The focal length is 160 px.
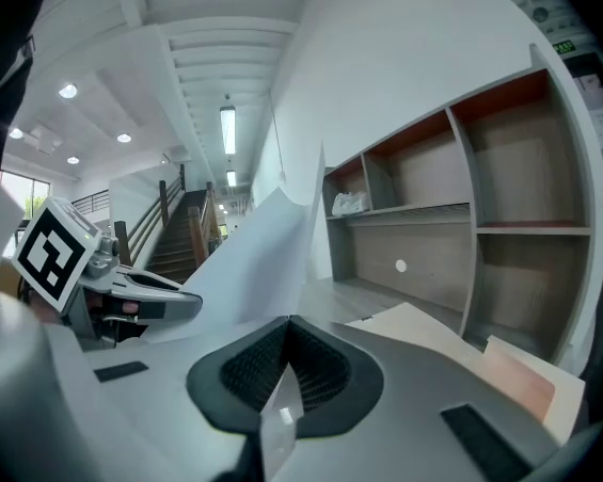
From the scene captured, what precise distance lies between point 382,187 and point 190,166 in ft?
17.188

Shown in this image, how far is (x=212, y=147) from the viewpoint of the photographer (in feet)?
8.873

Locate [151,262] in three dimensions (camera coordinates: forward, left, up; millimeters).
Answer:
(2456, 3023, -460)

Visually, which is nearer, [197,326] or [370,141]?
[197,326]

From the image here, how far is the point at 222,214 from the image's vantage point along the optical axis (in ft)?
14.024

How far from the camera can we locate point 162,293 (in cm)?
12.4

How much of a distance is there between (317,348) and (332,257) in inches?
30.56

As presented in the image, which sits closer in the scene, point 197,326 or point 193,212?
point 197,326

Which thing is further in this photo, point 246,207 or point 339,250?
point 246,207

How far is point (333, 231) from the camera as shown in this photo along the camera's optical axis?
0.834 m

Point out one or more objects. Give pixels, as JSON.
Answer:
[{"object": "sheet", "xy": [253, 260]}]

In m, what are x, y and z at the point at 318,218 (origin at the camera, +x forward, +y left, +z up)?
(1.195, -0.129, 0.172)

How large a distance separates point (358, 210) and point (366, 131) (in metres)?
0.385

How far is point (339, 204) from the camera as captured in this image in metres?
0.654

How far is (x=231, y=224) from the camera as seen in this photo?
172.13 inches

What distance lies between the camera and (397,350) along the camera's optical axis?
61 mm

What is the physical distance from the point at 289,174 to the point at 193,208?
1.600 metres

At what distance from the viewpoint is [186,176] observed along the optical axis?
3.848 metres
